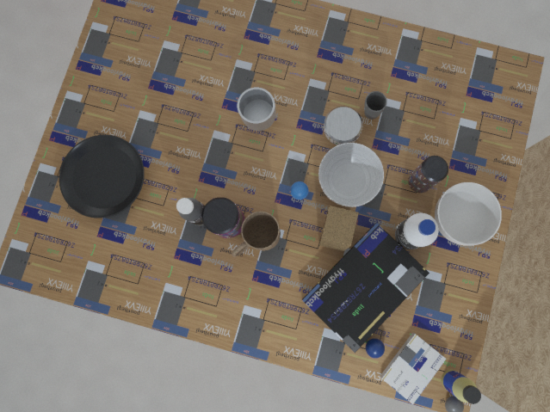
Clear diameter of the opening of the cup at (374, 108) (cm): 4.2 centimeters
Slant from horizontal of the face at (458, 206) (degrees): 0 degrees
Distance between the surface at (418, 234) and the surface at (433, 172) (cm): 12.5 centimeters
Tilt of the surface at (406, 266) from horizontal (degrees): 0 degrees
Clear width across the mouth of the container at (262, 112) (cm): 7.2 centimeters
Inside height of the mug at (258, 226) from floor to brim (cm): 8.7 centimeters
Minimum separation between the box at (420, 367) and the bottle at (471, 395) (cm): 2.0 centimeters
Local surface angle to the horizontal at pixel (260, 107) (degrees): 0 degrees
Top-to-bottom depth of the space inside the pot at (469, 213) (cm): 5.5 centimeters
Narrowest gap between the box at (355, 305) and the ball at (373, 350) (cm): 0.7 centimeters
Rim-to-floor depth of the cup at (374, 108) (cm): 6.7 centimeters
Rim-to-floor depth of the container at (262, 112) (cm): 5.6 centimeters
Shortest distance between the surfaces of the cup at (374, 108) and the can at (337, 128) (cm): 1.4 centimeters
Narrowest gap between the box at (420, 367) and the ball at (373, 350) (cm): 2.6 centimeters
